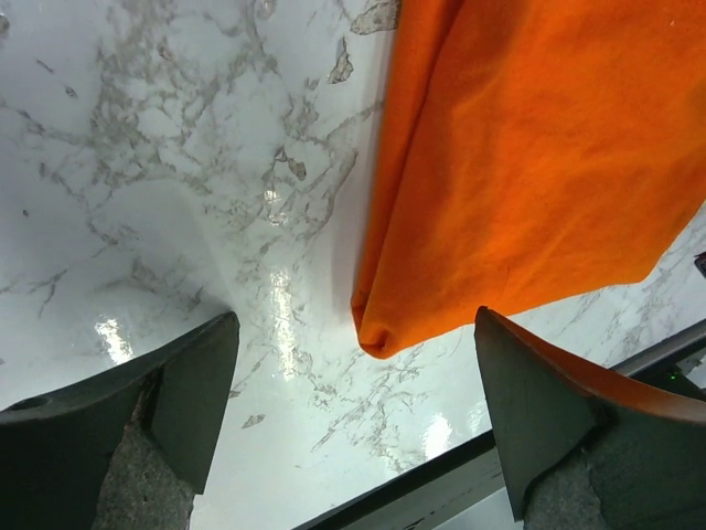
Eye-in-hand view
1. To push the marble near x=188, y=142 aside, should the gripper travel along the right or left part of the frame?
[A] right
[B] left
B
2. If the camera pans right, does the marble leave the frame later or earlier than whatever is at the centre right now?
[A] later
[B] earlier
B
3. Bucketing x into two bins where bin 0 is the left half, which does the part of the orange cloth near x=541, y=176 fall in, column 0 or column 1?
[A] column 1
[B] column 0
A
